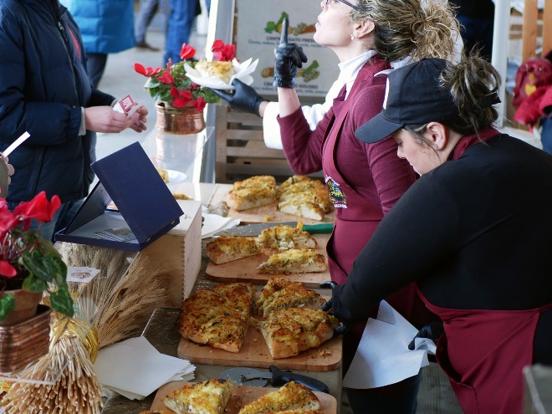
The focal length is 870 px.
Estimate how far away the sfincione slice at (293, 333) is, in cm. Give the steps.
Edge pixels: (267, 346), (336, 319)
Real size ≈ 17.7 cm
Size in pixels = √((336 − 267)² + (346 − 319)²) = 74 px
Depth = focal length × real size ÷ size in pixels = 870 × 17.7 ÷ 74 = 208.1 cm
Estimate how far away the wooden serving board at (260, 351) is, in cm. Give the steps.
Edge pixels: (179, 341), (342, 353)
Real size ≈ 38.1 cm
Size in pixels = √((342 − 179)² + (353 − 341)²) = 163 px
Depth = focal length × real size ÷ size in pixels = 870 × 38.1 ÷ 163 = 203.4 cm
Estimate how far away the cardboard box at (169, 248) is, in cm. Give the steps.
Edge pixels: (178, 200), (178, 307)
Real size ≈ 28.4 cm
Size in pixels = 307 − 200 = 107 px
Depth = focal length × real size ÷ size in pixels = 870 × 28.4 ÷ 107 = 230.9 cm
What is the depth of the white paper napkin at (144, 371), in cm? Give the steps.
Edge pixels: (106, 390), (183, 359)
Real size ≈ 18.5 cm
Size in pixels = √((183 − 106)² + (390 − 359)²) = 83 px
Depth = focal length × real size ÷ size in pixels = 870 × 18.5 ÷ 83 = 193.9 cm
